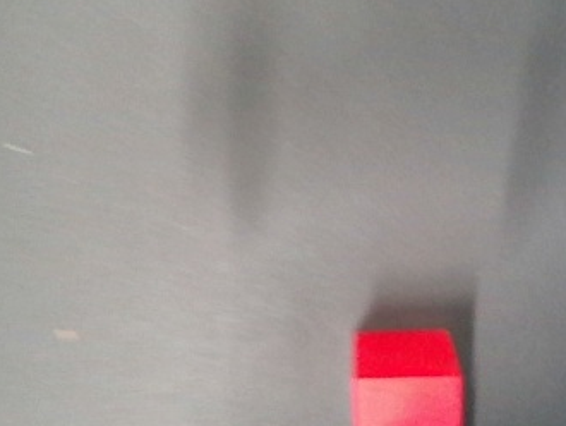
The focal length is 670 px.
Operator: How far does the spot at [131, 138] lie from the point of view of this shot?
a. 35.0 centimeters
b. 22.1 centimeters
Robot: b.
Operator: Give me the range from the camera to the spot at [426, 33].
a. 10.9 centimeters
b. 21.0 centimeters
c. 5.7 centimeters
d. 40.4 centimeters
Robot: b.
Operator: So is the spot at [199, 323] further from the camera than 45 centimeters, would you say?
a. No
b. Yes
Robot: a.
